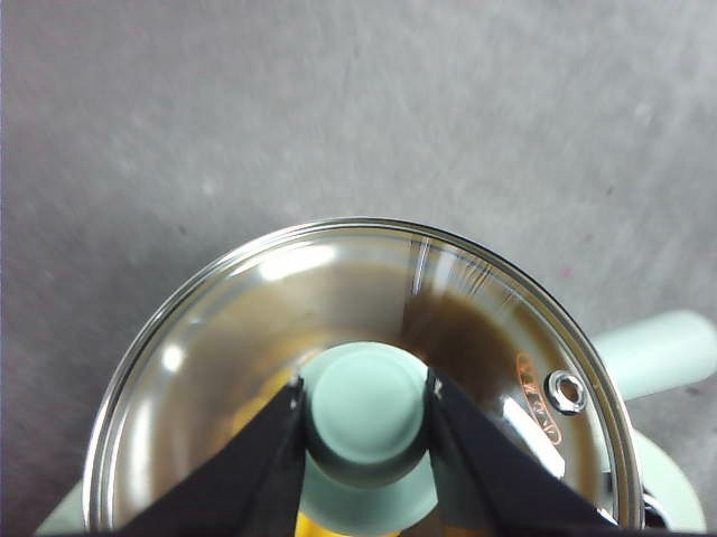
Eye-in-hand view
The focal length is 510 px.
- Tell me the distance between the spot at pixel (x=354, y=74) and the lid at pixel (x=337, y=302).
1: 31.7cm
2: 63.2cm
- 1
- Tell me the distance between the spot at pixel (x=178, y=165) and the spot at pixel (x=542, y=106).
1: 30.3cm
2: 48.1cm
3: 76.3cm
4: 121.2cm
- 1
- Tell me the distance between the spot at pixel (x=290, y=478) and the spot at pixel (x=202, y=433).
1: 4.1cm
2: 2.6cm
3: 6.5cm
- 3
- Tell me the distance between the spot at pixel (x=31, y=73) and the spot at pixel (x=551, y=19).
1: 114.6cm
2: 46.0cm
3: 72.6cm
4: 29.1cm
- 2
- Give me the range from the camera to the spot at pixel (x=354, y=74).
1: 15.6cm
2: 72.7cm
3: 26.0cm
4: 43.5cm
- 4
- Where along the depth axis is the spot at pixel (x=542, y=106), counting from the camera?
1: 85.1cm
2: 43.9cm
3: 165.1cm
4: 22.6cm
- 2
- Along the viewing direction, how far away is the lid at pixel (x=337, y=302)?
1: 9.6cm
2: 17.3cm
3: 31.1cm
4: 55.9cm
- 2
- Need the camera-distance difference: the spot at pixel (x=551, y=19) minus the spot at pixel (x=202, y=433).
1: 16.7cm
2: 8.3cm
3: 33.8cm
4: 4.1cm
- 3
